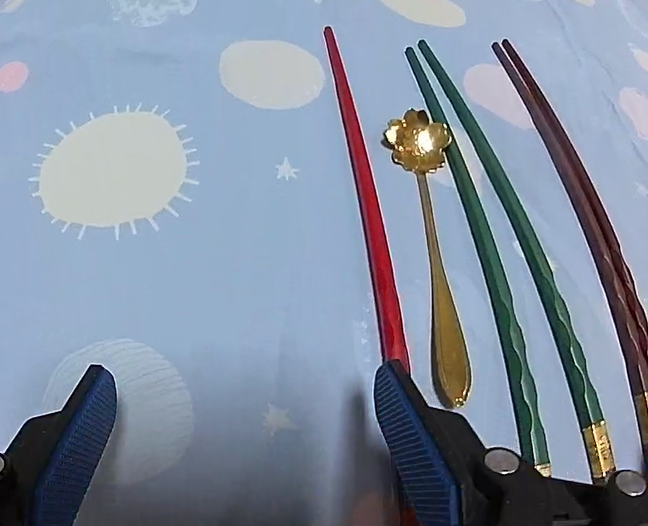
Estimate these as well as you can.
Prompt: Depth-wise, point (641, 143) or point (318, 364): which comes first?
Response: Point (318, 364)

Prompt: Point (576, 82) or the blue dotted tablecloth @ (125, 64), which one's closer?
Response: The blue dotted tablecloth @ (125, 64)

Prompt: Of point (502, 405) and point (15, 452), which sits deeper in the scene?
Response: Point (502, 405)

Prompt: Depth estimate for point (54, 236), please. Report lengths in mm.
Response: 153 mm

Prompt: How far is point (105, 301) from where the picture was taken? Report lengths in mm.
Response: 145 mm

